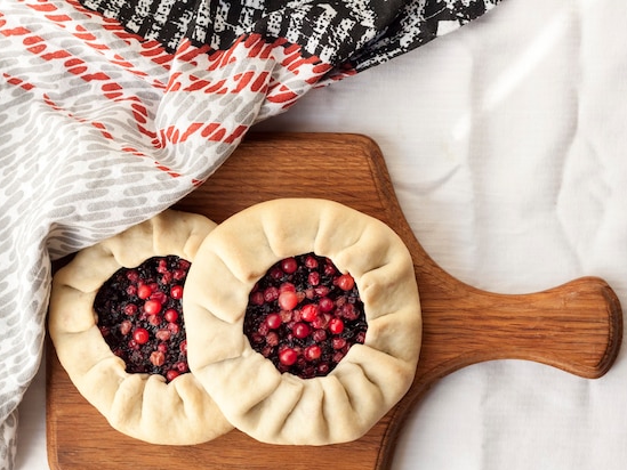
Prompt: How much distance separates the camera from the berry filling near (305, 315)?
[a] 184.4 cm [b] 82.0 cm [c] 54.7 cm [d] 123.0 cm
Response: [c] 54.7 cm

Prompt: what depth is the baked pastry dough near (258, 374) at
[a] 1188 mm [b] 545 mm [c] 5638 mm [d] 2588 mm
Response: [b] 545 mm

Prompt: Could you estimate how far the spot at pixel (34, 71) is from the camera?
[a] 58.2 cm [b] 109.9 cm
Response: [a] 58.2 cm

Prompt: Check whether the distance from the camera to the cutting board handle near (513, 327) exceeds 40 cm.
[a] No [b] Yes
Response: [b] Yes

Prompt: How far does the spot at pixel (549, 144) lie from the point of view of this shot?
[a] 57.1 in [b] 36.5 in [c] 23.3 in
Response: [c] 23.3 in

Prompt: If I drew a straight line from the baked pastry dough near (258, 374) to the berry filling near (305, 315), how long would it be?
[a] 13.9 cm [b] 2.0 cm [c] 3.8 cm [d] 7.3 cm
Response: [c] 3.8 cm

